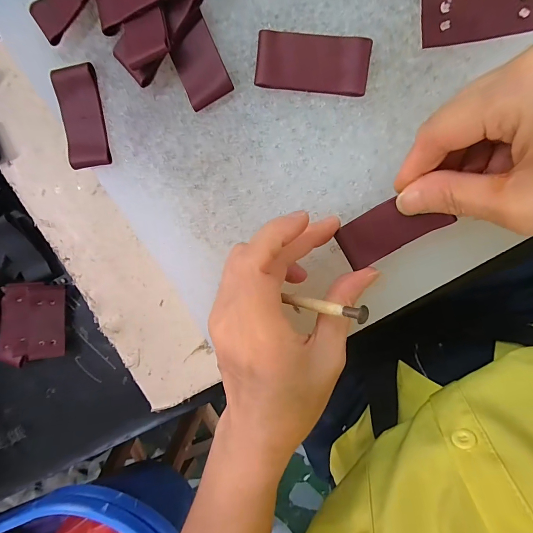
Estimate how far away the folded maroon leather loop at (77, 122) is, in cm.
21.1
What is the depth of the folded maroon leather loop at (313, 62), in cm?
18.3
